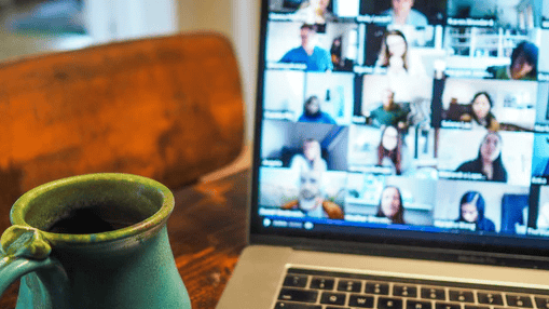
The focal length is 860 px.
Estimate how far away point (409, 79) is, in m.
0.62
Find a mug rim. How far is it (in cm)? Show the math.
Position in the image: (96, 236)
Endpoints: (10, 212), (174, 205)
Apparent size = sqrt((174 - 10)^2 + (212 - 205)^2) = 164 px
Actual size: about 8.7 cm
Distance from the camera = focal length * actual size / apparent size = 860 * 8.7 / 164 = 45.6 cm
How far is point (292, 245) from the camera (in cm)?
64.8
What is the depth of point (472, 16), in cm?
61.0
